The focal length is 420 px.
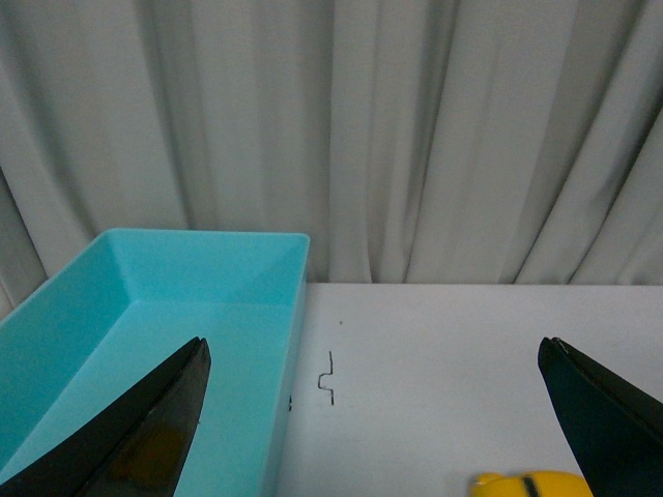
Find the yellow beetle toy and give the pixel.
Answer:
[534, 485]

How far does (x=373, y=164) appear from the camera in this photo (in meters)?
0.472

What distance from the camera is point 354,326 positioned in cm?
49.9

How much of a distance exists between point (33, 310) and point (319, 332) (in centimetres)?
28.5

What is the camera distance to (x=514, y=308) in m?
0.536

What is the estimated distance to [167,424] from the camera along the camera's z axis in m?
0.079

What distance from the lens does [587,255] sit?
558mm

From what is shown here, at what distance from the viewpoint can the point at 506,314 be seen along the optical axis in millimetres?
524

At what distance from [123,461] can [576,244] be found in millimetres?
602

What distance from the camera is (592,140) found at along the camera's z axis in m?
0.454

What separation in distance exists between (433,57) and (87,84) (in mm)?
360

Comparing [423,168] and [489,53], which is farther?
[423,168]

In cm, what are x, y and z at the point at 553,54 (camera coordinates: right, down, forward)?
(22.0, -19.8, 40.5)

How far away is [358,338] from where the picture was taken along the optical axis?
1.586ft

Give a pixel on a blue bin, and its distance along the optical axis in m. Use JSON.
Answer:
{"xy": [206, 237], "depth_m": 0.482}

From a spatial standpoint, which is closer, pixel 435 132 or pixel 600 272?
pixel 435 132

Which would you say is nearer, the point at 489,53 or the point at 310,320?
the point at 489,53

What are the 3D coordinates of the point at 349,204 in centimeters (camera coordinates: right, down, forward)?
(2.2, -6.0, 49.6)

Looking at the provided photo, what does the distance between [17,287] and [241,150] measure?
0.347 metres
